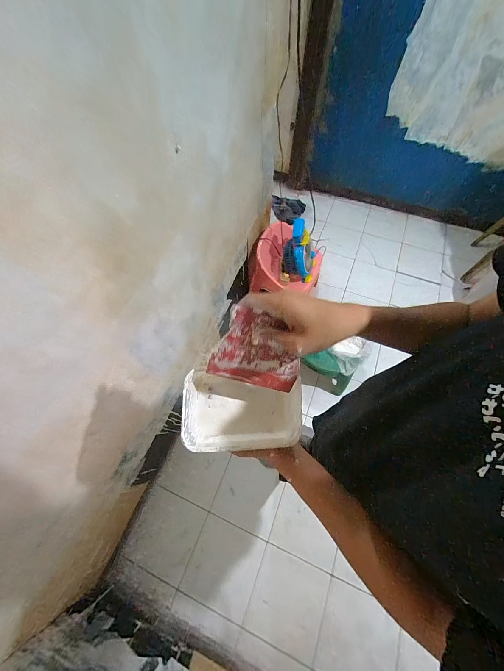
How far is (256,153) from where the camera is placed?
0.958 m

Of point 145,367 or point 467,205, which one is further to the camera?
point 467,205

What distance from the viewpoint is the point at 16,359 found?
0.406m

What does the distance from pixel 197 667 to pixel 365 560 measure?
40.45 inches

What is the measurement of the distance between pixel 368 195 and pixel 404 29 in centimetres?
80.6

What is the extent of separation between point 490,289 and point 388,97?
1.271 meters

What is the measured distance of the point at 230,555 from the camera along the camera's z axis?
1083 mm

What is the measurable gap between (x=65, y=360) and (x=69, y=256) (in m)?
0.203

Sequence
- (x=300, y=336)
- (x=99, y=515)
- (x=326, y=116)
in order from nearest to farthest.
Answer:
(x=300, y=336) → (x=99, y=515) → (x=326, y=116)

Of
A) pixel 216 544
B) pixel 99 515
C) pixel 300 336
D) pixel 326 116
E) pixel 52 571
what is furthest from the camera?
pixel 326 116

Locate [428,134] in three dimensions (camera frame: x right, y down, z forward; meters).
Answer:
(1.039, -1.187, 1.464)

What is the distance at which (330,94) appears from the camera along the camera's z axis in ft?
3.554

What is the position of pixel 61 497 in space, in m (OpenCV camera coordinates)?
(-0.479, 0.407, 0.624)

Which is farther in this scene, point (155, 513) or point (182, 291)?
point (155, 513)

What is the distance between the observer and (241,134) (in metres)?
0.804

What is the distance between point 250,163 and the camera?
972 millimetres

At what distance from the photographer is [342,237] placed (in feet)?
6.043

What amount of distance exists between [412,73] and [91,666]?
270.7cm

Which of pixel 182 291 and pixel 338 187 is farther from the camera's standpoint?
pixel 338 187

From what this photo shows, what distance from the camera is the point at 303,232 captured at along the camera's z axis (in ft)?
3.887

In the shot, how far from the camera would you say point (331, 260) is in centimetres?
173.5

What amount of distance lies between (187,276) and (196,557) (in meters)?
1.176

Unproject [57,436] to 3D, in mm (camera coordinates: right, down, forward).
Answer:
(-432, 225, 551)
